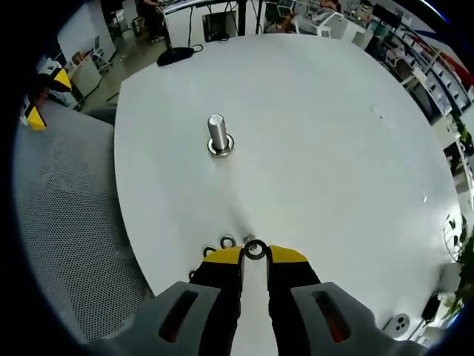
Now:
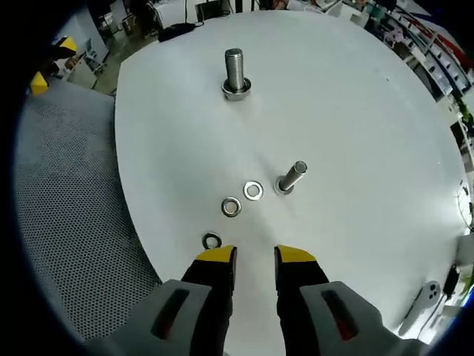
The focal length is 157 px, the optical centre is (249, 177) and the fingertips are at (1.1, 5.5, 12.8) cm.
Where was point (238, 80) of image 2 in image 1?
[221, 142]
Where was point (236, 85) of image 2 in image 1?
[220, 146]
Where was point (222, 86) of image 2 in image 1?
[208, 144]
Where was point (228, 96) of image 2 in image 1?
[213, 154]
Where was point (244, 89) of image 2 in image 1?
[227, 149]
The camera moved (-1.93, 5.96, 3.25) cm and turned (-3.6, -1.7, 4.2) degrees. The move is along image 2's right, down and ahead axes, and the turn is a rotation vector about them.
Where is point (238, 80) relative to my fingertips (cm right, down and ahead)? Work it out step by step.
Same point in image 1: (221, 142)
Lens distortion: too large to triangulate
Estimated depth ≈ 15.7 cm
Right of the camera ≈ -1.3 cm
Down from the camera ≈ -11.3 cm
From the fingertips = (right, down, depth) − fingertips = (-1.3, -11.3, 15.7) − (1.1, 5.5, 12.8) = (-2.4, -16.8, 2.9) cm
Would the fingertips close on that exact spot? no
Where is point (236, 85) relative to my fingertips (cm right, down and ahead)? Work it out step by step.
Same point in image 1: (220, 146)
Lens distortion: too large to triangulate
Estimated depth ≈ 16.4 cm
Right of the camera ≈ -1.5 cm
Down from the camera ≈ -11.0 cm
From the fingertips = (right, down, depth) − fingertips = (-1.5, -11.0, 16.4) − (1.1, 5.5, 12.8) = (-2.6, -16.5, 3.6) cm
Would the fingertips close on that exact spot? no
